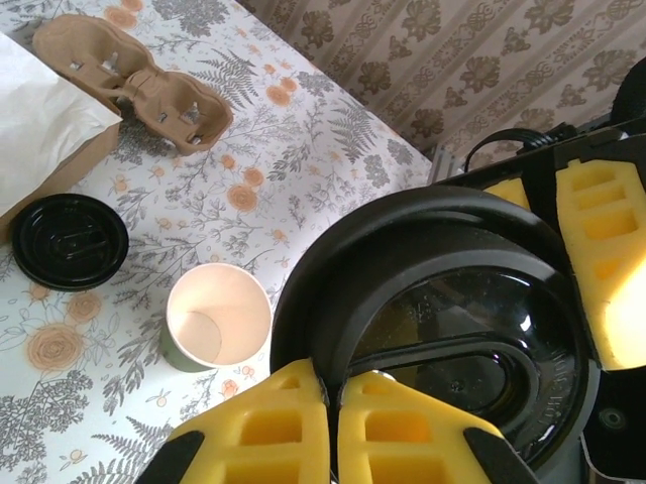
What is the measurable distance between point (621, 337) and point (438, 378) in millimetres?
40

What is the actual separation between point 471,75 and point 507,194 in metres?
0.669

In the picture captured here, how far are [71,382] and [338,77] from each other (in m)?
0.693

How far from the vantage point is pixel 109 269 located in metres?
0.363

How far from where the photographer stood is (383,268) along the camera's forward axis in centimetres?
8.0

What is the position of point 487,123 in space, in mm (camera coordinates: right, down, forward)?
(309, -229, 753)

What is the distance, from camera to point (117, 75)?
492mm

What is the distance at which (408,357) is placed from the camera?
87mm

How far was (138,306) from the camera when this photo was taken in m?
0.392

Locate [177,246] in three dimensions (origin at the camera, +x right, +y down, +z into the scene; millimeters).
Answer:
(-167, 4, 439)

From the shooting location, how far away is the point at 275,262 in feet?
1.629

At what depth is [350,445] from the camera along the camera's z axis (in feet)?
0.198

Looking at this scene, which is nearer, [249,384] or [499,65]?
[249,384]

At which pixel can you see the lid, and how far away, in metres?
(444, 303), 0.088 metres

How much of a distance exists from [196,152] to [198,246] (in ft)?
0.435

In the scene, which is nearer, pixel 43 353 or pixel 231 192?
pixel 43 353

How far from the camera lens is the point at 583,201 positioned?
0.106 metres

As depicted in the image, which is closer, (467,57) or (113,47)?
(113,47)
